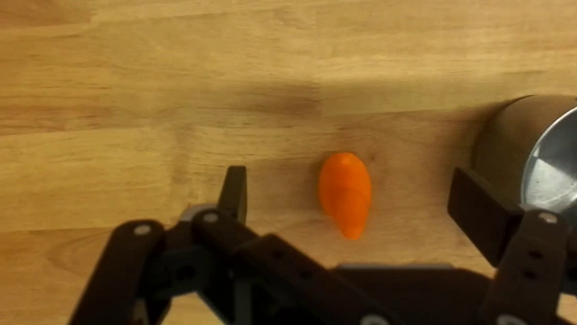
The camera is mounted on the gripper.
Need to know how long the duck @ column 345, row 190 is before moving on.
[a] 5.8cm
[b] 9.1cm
[a]
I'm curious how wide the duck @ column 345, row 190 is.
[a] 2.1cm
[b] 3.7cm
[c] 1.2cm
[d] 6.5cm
[b]
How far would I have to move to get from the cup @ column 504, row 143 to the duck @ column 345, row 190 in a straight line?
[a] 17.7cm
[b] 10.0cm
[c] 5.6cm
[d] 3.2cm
[b]
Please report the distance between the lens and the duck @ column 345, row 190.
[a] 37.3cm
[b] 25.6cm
[b]
